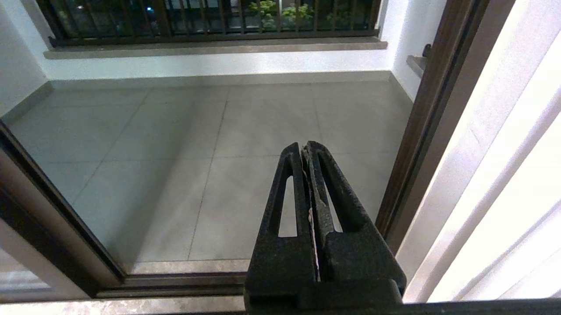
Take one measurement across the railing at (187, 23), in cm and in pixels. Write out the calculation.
True span ≈ 220.7 cm
Edge pixels: (48, 23), (375, 23)
Apparent span = 375 - 48 = 327 px
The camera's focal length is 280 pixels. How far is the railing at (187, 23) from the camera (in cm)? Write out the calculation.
Distance = focal length * true span / apparent span = 280 * 220.7 / 327 = 189.0 cm
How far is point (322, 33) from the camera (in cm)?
201.9
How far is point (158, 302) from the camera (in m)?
0.948
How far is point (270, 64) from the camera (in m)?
1.936
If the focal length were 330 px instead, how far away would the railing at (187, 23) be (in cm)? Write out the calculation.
Distance = focal length * true span / apparent span = 330 * 220.7 / 327 = 222.7 cm
